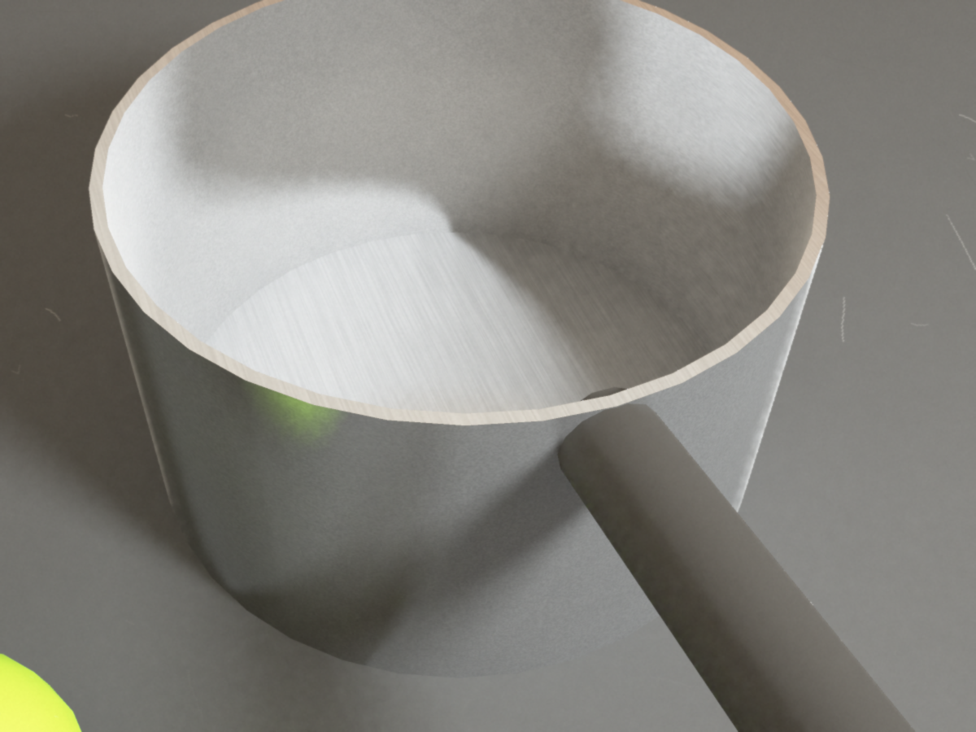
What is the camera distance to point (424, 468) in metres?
0.259

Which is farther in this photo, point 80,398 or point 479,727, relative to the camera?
point 80,398

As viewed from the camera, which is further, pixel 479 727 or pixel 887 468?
pixel 887 468

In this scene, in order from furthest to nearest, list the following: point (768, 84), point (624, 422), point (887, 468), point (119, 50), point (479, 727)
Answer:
point (119, 50)
point (887, 468)
point (768, 84)
point (479, 727)
point (624, 422)

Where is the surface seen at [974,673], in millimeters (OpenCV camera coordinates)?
(120, 76, 324)

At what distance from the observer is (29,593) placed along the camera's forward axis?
13.06 inches

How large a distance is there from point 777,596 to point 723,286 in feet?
0.576

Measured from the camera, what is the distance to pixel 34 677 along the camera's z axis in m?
0.266

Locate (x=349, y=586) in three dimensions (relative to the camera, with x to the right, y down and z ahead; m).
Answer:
(-0.031, 0.049, 0.295)

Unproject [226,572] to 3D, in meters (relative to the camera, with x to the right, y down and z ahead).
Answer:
(-0.065, 0.051, 0.325)

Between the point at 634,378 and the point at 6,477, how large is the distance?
0.178 m

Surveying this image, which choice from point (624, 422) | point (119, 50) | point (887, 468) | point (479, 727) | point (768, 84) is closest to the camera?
point (624, 422)

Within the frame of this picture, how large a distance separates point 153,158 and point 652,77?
13.7 cm

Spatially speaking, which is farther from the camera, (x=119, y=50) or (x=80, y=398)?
(x=119, y=50)

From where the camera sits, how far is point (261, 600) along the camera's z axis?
1.051 ft

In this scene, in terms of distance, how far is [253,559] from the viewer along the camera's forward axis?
1.008 feet

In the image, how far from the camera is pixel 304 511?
28.0 centimetres

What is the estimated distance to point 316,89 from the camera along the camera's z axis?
0.377 m

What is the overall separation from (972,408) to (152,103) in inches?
9.67

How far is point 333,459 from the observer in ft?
0.860

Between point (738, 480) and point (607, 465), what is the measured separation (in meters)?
0.088

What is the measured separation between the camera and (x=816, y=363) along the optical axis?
0.397 m

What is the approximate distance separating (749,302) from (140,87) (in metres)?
0.169
